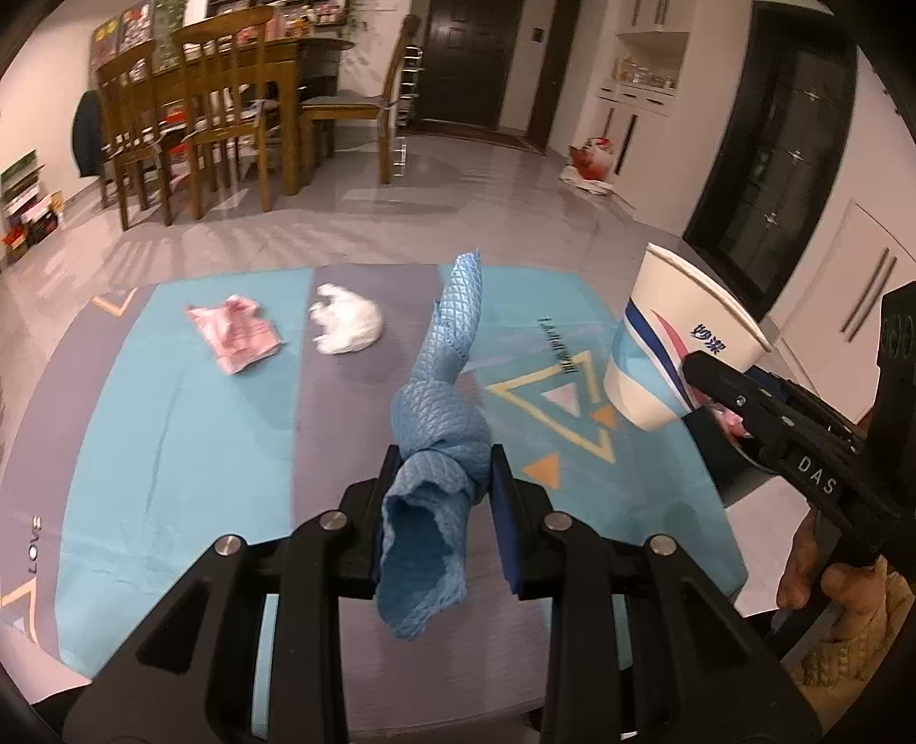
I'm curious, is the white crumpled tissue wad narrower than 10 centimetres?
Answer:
yes
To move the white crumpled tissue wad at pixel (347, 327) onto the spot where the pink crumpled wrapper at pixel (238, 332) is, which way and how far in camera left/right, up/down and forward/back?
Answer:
left 8.6 centimetres, down 0.8 centimetres and back 5.5 centimetres
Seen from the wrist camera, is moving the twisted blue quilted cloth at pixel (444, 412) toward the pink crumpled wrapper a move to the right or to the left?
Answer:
left
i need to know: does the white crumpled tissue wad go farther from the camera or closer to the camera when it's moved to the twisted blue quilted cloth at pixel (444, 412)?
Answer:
closer
